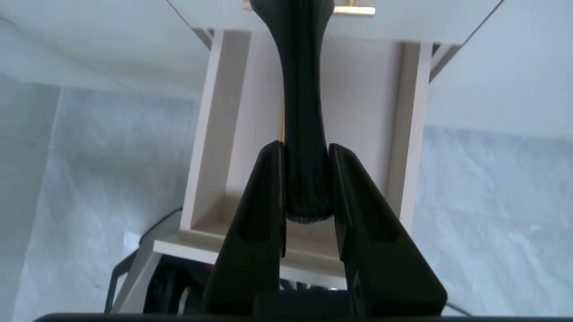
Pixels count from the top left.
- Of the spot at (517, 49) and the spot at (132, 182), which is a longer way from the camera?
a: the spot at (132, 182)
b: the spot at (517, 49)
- a
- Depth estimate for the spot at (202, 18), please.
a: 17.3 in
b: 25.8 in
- a
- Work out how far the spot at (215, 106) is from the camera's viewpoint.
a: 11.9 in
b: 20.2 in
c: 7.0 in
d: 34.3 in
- b
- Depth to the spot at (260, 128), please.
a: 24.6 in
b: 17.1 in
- a
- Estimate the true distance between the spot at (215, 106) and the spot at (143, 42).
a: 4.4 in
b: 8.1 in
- b
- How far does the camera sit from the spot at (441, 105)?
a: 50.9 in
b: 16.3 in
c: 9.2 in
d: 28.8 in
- d
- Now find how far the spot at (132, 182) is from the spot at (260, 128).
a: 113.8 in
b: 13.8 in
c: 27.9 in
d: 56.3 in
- c
